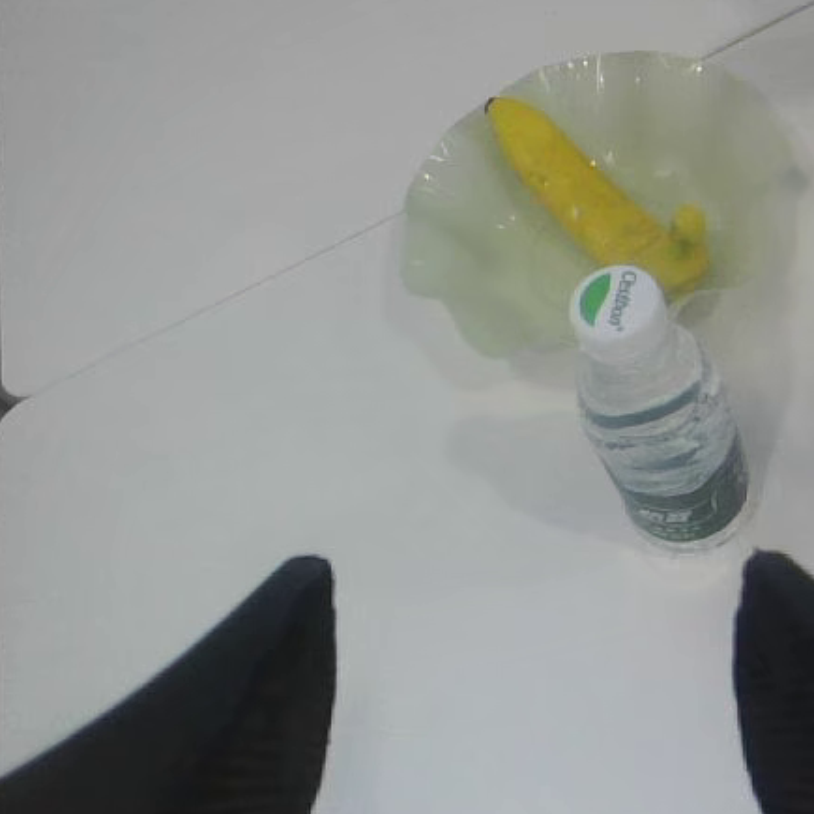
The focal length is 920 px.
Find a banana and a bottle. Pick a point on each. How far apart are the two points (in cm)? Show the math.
Banana: at (609, 223), depth: about 50.6 cm
Bottle: at (657, 423), depth: about 33.9 cm
Difference in the image plane: about 10.2 cm
Depth difference = 50.6 - 33.9 = 16.7 cm
Straight-line distance = sqrt(difference in the image plane^2 + depth difference^2) = sqrt(10.2^2 + 16.7^2) = 19.6 cm
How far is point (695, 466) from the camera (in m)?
0.363
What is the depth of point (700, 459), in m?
0.361
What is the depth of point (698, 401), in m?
0.343
